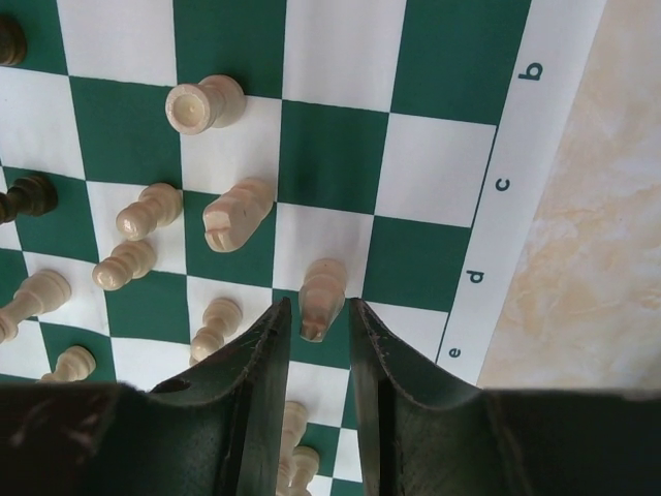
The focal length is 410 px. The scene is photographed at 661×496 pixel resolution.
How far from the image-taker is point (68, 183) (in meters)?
0.156

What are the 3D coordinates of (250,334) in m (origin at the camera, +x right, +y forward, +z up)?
(-0.021, 0.104, -0.021)

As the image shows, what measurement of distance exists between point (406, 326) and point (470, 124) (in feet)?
0.272

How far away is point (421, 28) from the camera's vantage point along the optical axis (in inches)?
4.91

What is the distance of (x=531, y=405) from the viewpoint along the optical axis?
0.033 m

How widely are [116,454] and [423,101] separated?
5.14 inches

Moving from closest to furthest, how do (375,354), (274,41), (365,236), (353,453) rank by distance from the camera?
(375,354), (274,41), (365,236), (353,453)

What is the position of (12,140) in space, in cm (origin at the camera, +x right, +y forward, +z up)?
(-12.0, 15.2, 4.2)

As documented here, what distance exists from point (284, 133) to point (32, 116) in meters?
0.094

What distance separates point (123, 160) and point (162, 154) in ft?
0.052

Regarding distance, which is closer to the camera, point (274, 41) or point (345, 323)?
point (274, 41)

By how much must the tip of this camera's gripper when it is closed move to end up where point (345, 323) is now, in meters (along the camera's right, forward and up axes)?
(0.010, 0.023, -0.011)

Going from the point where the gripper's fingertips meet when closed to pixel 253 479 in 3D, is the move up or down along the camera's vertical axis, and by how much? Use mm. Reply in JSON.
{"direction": "down", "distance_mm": 20}

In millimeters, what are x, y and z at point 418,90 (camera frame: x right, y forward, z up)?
(29, 132, 53)

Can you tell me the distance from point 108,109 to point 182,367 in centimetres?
11.6

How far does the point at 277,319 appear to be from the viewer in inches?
4.57

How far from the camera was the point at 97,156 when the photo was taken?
0.151m

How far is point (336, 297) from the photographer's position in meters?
0.145

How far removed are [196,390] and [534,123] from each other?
0.129 meters

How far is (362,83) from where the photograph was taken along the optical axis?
133 millimetres

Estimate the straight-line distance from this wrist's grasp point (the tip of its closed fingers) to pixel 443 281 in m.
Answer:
0.050

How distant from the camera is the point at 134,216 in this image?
0.133m

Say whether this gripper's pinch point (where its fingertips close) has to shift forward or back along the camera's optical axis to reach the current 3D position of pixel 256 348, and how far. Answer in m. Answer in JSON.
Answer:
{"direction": "back", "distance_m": 0.055}

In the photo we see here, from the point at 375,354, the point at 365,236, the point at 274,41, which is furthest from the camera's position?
the point at 365,236

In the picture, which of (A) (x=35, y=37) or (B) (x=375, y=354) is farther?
(A) (x=35, y=37)

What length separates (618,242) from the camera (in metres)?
0.148

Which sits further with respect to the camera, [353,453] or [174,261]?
[353,453]
